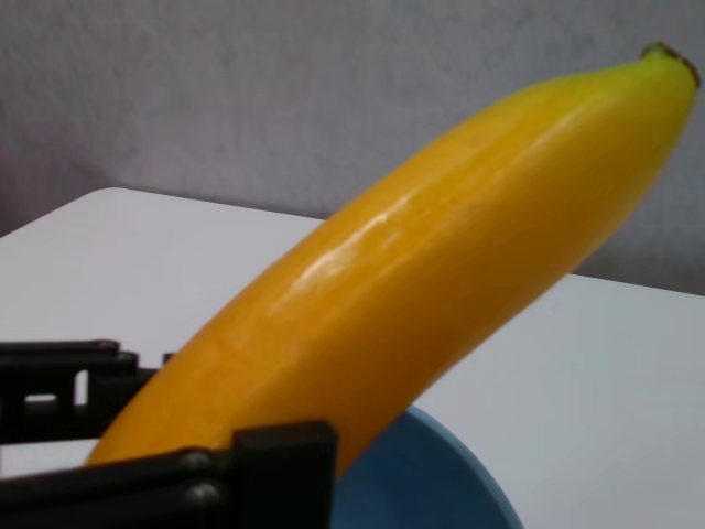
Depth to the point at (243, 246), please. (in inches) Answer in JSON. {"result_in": 25.6}
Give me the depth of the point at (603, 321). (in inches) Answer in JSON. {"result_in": 19.2}
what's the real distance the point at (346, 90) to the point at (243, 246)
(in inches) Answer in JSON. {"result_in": 7.0}
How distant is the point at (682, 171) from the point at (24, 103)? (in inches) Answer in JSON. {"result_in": 30.5}
